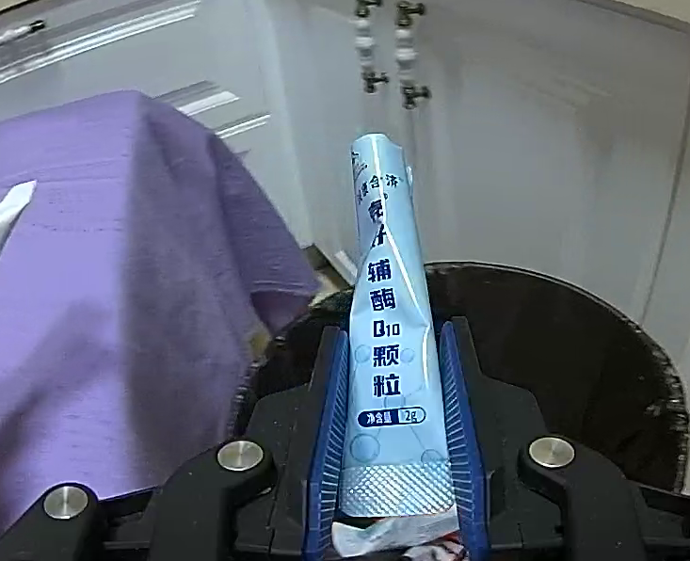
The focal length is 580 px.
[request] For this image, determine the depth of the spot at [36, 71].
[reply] ~75 centimetres
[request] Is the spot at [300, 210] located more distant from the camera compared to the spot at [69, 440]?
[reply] yes
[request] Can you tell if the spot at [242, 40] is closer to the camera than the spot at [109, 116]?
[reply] no
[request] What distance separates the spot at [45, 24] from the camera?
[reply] ~71 centimetres
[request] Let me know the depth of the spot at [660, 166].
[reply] ~36 centimetres
